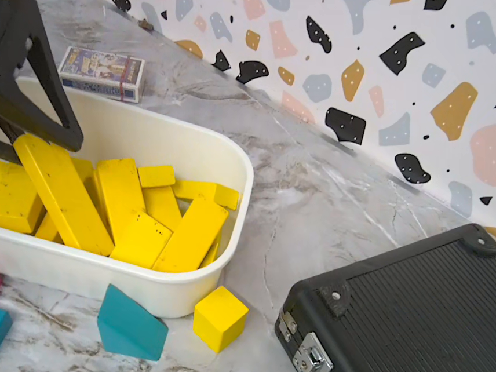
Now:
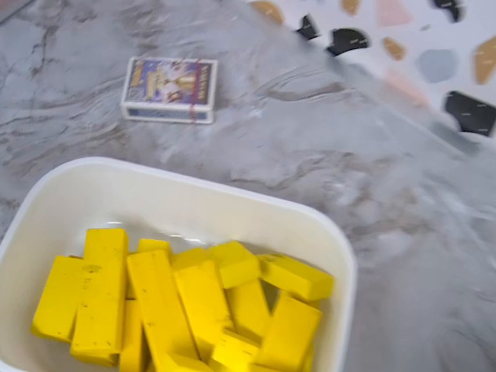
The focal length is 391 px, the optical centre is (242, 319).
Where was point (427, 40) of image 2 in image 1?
[309, 68]
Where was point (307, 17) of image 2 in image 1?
[220, 53]
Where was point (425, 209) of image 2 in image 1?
[313, 177]
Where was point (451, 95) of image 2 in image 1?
[330, 111]
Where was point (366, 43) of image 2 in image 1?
[266, 72]
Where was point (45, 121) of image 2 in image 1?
out of view
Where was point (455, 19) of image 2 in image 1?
[326, 50]
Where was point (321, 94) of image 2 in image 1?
[231, 99]
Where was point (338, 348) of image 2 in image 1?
[238, 217]
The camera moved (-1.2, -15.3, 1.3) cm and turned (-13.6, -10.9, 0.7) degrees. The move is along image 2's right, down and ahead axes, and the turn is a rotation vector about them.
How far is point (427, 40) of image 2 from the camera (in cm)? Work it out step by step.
Same point in image 1: (309, 68)
Lens distortion: small, but non-square pixels can throw off triangulation
Depth: about 36.8 cm
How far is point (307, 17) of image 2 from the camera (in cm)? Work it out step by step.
Same point in image 1: (220, 53)
Lens distortion: small, but non-square pixels can throw off triangulation
Depth: about 42.7 cm
